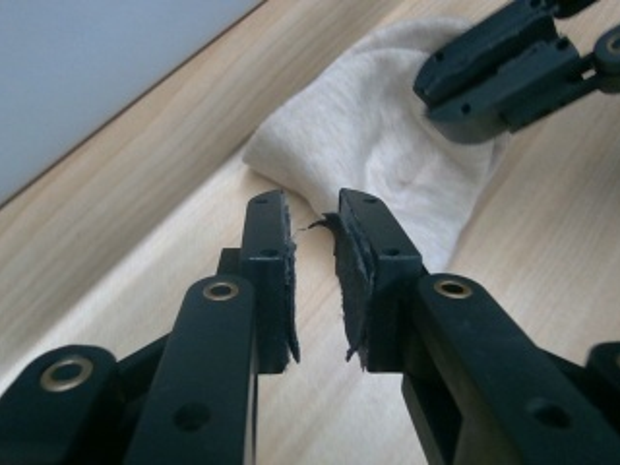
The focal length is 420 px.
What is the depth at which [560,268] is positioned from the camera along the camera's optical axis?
0.188m

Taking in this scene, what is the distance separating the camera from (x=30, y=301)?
5.37 inches

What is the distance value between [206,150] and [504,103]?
107 millimetres

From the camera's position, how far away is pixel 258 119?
0.584ft

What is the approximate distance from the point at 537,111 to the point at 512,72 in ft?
0.043

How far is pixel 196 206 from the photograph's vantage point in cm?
16.0

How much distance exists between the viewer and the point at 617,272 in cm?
19.4

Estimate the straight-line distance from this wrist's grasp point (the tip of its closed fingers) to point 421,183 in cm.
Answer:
4.9

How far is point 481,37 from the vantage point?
0.125 m

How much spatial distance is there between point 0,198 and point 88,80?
52mm

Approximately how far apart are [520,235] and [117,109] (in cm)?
17.5

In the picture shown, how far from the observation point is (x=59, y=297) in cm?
13.9

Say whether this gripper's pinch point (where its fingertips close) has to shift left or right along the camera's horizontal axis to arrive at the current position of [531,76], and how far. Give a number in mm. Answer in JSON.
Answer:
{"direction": "right", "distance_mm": 62}

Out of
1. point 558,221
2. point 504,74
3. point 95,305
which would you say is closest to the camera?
point 504,74

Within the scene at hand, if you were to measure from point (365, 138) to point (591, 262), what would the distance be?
122mm

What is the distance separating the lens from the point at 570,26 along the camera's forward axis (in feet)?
0.772

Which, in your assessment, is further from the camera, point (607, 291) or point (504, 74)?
point (607, 291)

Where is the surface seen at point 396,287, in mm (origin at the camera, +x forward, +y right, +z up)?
(67, 13, -9)

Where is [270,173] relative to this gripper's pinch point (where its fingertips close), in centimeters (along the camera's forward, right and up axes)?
(5.0, -1.3, 1.8)

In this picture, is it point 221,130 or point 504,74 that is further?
point 221,130

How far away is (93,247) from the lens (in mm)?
147

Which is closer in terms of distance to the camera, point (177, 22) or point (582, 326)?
point (177, 22)

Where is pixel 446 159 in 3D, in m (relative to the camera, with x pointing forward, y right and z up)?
(0.137, 0.043, 0.023)

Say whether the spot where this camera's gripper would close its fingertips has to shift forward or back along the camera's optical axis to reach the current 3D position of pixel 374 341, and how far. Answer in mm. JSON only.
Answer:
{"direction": "back", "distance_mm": 38}

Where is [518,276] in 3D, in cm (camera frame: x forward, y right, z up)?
(18.2, 8.7, -1.8)

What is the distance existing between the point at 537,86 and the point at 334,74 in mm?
64

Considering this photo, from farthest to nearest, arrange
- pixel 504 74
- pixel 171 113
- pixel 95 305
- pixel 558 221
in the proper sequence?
1. pixel 558 221
2. pixel 171 113
3. pixel 95 305
4. pixel 504 74
